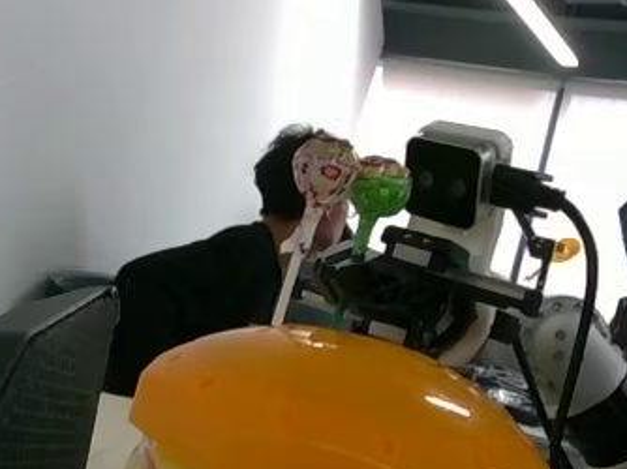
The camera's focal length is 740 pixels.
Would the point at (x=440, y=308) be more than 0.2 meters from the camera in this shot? Yes.
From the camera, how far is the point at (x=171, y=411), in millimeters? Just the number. 216
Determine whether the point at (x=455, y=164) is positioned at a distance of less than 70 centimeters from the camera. Yes.
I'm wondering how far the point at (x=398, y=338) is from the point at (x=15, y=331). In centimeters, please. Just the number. 28
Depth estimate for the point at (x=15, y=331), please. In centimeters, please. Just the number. 7
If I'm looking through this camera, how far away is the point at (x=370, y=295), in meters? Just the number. 0.34
